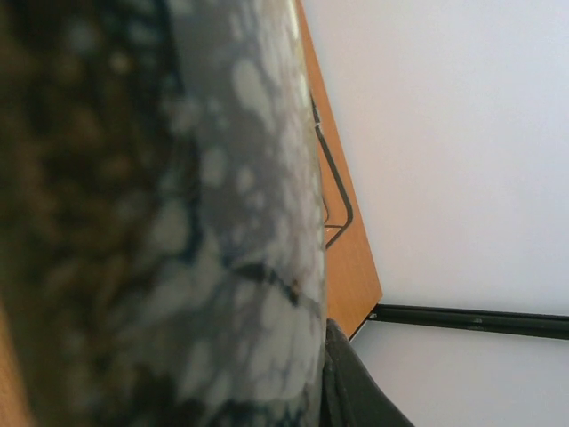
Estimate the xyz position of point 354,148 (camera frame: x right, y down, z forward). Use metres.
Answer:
(0.144, -0.132, 0.718)

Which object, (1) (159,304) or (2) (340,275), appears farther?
(2) (340,275)

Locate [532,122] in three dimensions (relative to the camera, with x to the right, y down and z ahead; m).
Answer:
(0.379, -0.137, 0.526)

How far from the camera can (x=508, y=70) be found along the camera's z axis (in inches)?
20.61

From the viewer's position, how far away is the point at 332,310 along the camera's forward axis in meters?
0.628

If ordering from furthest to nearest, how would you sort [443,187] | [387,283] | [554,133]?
[387,283] > [443,187] > [554,133]

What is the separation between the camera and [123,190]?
44mm

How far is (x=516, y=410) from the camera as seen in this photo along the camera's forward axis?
1.552ft

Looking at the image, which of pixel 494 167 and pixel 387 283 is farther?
pixel 387 283

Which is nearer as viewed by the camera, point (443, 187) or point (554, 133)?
point (554, 133)

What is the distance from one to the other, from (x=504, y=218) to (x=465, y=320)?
0.215m

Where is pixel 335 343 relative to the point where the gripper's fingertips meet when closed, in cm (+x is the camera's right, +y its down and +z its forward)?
(1.0, -0.4, -2.1)

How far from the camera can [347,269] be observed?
68.3 cm

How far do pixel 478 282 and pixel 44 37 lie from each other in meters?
0.748

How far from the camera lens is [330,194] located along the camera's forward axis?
2.182 feet

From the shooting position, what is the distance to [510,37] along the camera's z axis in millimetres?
509

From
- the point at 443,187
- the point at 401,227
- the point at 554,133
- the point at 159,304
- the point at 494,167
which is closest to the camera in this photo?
the point at 159,304

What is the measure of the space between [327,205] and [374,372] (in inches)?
12.49

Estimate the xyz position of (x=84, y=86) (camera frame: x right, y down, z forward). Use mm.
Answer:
(-24, -15, 42)

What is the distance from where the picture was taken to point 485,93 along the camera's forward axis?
550mm

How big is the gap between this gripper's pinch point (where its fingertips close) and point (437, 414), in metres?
0.537

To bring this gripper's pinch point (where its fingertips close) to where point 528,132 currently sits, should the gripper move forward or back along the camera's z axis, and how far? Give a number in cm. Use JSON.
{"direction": "forward", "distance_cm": 43.8}

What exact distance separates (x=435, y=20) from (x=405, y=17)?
0.162 feet

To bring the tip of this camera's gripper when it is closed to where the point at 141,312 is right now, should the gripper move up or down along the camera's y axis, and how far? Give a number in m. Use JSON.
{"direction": "up", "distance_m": 0.020}

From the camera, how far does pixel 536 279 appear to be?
0.593 meters

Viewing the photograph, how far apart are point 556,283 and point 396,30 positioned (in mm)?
507

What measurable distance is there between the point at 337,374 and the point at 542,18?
0.625 m
